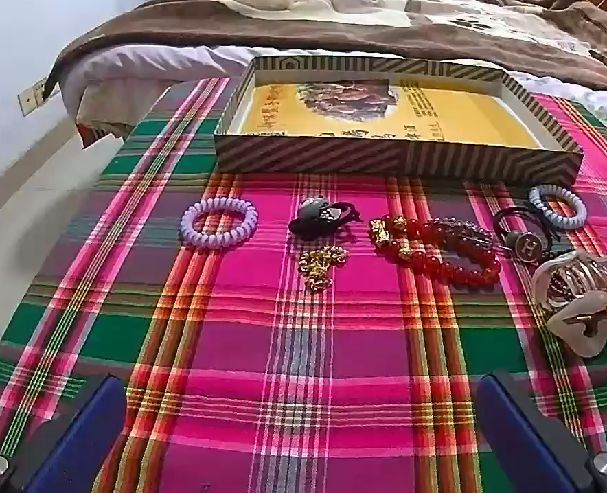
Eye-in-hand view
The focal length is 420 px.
- sensor-to-pixel [248, 227] distance (metres): 0.279
- sensor-to-pixel [454, 476] distance (metres): 0.158
- farthest of pixel [347, 402] and pixel [134, 304]: pixel [134, 304]
- measured depth of pixel [520, 22] (metres): 1.269
